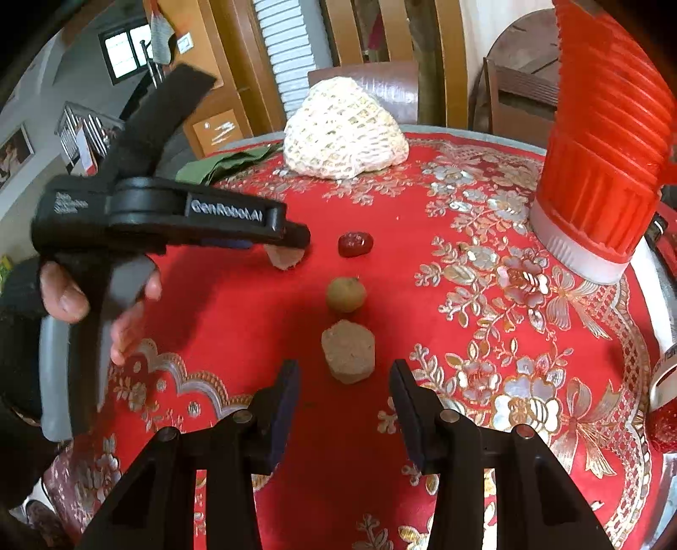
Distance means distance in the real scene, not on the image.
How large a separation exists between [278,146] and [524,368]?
1.552 feet

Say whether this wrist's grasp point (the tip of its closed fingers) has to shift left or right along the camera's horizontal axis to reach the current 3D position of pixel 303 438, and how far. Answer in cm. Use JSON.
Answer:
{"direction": "left", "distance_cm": 2.2}

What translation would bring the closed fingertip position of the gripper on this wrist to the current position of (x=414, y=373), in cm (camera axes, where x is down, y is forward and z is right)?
(0.6, 1.4, 4.2)

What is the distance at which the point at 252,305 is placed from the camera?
197 mm

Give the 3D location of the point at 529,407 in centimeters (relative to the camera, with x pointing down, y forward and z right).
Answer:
(6.3, 11.4, 11.0)

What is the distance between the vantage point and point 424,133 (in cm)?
36.9

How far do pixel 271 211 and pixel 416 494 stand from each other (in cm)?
16.1

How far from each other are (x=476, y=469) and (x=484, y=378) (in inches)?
3.75

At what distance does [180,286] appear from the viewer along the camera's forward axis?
23.1cm

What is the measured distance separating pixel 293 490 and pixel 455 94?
1.000m

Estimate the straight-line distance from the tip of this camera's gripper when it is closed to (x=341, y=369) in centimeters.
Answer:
0.6

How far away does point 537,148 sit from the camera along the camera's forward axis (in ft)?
1.047

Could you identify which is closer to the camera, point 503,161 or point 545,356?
point 545,356

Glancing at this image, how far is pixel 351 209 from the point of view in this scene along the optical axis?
0.821 feet

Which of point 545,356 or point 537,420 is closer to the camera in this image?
point 537,420

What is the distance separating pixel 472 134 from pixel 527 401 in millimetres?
455

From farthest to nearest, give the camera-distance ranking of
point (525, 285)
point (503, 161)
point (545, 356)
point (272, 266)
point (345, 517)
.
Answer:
point (503, 161), point (272, 266), point (525, 285), point (545, 356), point (345, 517)

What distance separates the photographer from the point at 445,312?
164 millimetres

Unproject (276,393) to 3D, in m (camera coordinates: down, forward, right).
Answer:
(0.033, 0.086, -0.023)

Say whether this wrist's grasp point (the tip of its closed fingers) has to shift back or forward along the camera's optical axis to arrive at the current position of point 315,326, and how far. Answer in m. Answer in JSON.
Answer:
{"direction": "forward", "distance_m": 0.046}

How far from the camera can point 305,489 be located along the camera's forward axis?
11.3cm

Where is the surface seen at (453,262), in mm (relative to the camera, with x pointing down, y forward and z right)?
(-30, 188, 88)

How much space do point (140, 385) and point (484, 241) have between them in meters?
0.322

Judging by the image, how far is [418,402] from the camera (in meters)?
0.084

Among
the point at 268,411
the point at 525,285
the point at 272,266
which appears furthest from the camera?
the point at 272,266

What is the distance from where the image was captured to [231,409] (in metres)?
0.147
